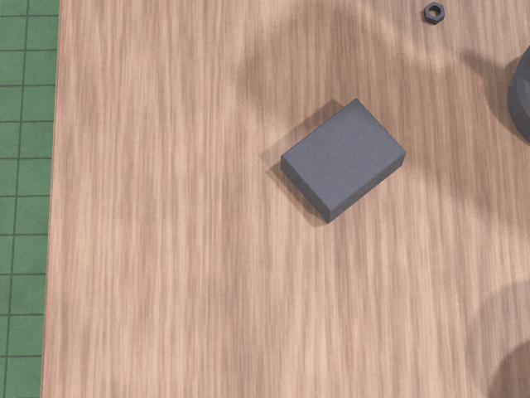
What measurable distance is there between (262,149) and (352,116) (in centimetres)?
6.4

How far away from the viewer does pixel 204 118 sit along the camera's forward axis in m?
0.728

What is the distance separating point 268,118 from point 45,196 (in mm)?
723

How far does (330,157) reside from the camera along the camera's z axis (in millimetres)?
693

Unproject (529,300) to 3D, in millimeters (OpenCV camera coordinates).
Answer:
(166, 64, 690)

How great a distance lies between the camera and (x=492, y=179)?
71.5 centimetres

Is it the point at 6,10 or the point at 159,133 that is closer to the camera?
the point at 159,133

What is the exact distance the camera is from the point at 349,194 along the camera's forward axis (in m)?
0.685

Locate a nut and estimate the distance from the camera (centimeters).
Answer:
[434,7], 75.2 centimeters

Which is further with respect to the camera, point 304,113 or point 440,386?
point 304,113

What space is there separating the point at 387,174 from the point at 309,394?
0.492 ft

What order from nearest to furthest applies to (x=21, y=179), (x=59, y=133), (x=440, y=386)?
1. (x=440, y=386)
2. (x=59, y=133)
3. (x=21, y=179)

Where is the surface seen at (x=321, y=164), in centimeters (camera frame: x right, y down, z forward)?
(3.6, -2.2, 69.1)

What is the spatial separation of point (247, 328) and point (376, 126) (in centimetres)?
15.2

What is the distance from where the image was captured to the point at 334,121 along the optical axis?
27.58 inches

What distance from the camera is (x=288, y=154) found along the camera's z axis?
0.693 metres

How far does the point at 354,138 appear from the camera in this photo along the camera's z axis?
69.7 centimetres

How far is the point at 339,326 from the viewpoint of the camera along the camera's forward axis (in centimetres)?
68.4
